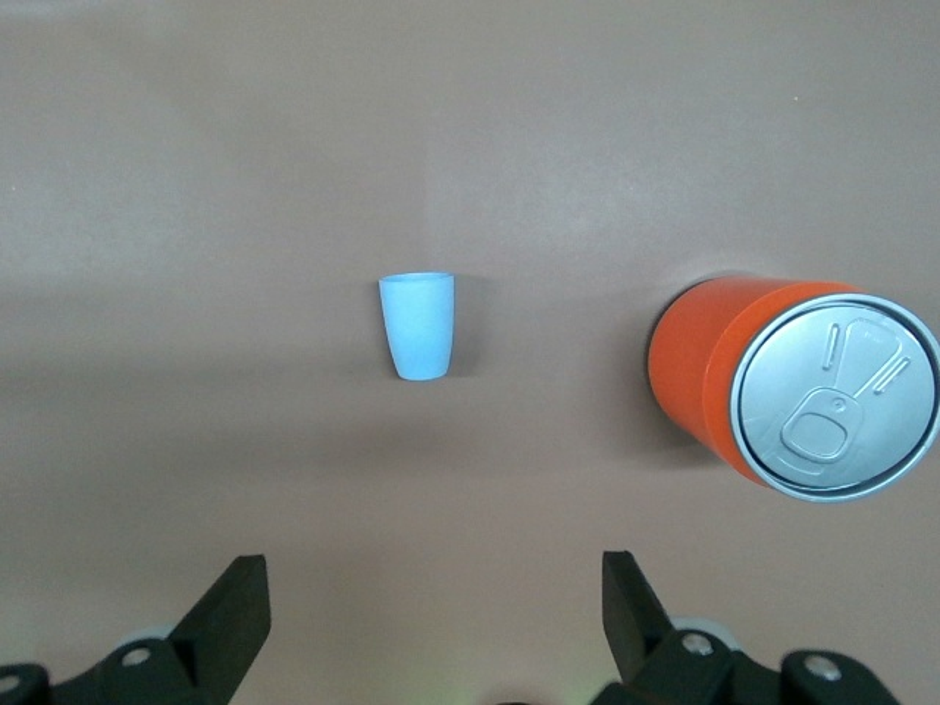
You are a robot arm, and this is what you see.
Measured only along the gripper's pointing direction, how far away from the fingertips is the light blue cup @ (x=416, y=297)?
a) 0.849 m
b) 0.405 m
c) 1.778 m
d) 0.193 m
b) 0.405 m
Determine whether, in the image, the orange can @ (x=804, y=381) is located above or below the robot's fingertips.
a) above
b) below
a) above
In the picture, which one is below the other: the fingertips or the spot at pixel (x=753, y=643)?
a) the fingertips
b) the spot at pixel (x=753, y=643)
b) the spot at pixel (x=753, y=643)
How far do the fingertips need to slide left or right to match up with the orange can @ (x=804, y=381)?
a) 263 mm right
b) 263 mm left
a) 263 mm right
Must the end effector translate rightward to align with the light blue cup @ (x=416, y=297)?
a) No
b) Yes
a) No
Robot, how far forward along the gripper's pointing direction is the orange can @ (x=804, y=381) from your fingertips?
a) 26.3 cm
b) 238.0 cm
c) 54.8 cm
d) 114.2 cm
a) 26.3 cm
